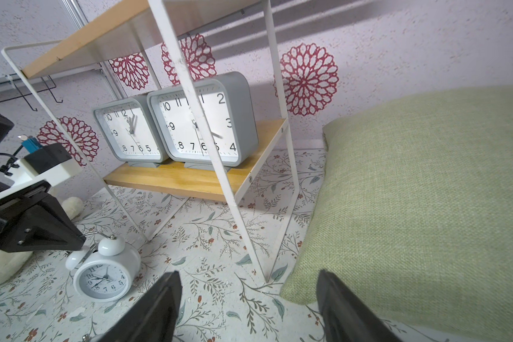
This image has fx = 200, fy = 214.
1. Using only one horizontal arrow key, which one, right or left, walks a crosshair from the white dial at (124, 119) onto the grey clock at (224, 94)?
Right
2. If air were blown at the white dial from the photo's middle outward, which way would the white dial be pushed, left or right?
Left
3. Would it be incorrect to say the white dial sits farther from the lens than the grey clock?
No
